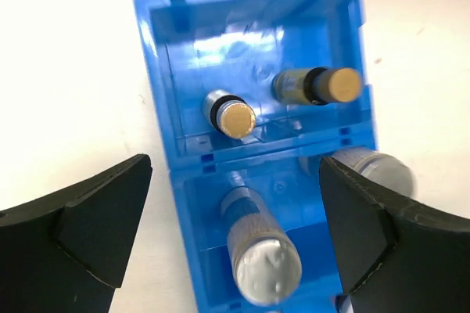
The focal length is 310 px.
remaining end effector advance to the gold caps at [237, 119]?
7.3 cm
